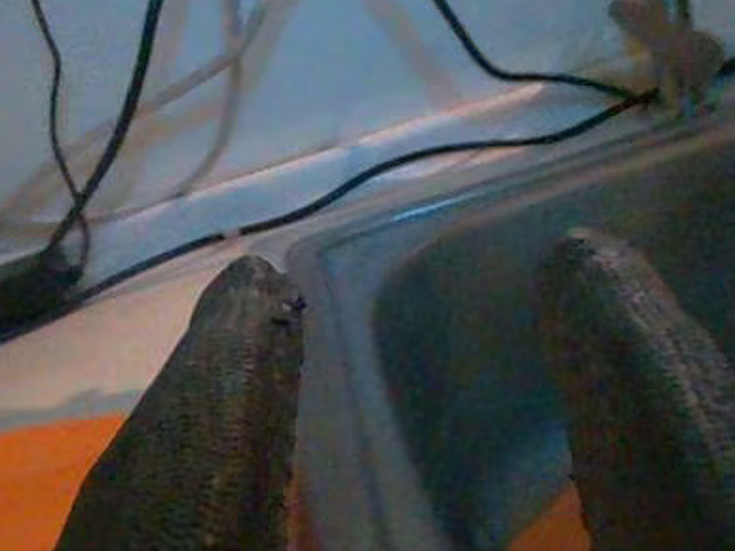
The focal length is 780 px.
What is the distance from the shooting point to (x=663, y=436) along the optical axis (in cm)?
6.8

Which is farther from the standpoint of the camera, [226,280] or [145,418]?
[226,280]

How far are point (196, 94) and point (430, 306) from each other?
209mm

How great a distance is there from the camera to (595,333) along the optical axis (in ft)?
0.275

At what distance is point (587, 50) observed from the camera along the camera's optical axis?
507 mm

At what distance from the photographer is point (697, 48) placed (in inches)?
17.19

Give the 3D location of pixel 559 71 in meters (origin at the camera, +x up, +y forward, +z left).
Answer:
(0.136, 0.509, -0.128)

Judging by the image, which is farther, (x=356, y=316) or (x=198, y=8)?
(x=198, y=8)

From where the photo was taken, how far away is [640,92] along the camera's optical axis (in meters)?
0.504

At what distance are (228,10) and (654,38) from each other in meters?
0.254

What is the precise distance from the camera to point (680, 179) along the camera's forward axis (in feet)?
1.479

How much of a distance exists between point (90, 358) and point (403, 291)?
164mm

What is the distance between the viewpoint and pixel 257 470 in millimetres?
69

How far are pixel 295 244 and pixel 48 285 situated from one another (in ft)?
0.494

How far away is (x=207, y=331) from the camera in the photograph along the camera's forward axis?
8.2 cm

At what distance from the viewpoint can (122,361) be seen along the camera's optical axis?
0.380 meters

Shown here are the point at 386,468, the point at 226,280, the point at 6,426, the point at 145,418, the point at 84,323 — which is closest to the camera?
the point at 145,418

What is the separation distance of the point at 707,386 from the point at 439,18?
0.451m

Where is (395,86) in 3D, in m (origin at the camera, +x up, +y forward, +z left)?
(0.124, 0.503, -0.018)

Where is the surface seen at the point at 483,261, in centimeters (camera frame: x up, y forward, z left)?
(0.8, 43.6, -6.5)

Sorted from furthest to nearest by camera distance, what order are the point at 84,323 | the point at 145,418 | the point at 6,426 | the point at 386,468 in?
the point at 84,323 > the point at 6,426 > the point at 386,468 > the point at 145,418

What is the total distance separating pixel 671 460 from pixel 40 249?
0.490 metres

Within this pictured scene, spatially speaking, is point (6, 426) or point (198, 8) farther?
point (198, 8)
